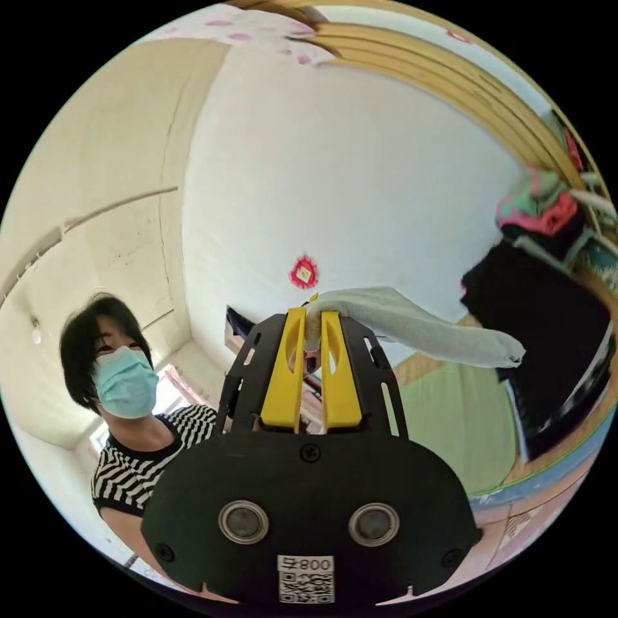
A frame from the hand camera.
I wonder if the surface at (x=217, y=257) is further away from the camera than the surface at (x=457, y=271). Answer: yes
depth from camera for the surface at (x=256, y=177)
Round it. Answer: 0.94 m
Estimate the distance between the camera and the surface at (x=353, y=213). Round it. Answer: 0.85 m
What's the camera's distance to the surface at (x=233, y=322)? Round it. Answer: 1.72 m
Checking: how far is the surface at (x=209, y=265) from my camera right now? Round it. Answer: 1.56 m
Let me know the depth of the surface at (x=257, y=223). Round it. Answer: 1.12 m
